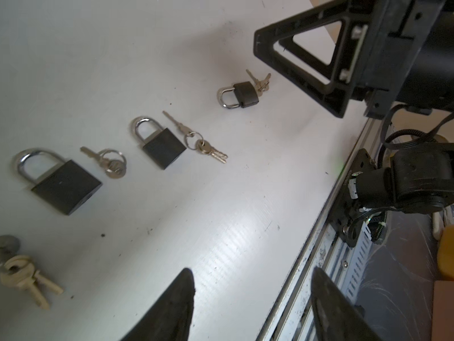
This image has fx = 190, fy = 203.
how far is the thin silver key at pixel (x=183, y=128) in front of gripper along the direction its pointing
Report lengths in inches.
~6.0 inches
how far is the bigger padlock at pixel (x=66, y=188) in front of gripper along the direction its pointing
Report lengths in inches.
~2.6 inches
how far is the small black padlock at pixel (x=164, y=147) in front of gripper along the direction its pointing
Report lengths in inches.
~4.8 inches
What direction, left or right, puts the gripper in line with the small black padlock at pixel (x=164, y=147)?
Left
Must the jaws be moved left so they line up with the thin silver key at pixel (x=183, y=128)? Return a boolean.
True
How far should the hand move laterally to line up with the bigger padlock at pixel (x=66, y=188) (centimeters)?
14.5 centimeters left
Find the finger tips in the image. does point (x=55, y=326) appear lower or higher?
Lower
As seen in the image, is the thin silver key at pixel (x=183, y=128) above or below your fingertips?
Above
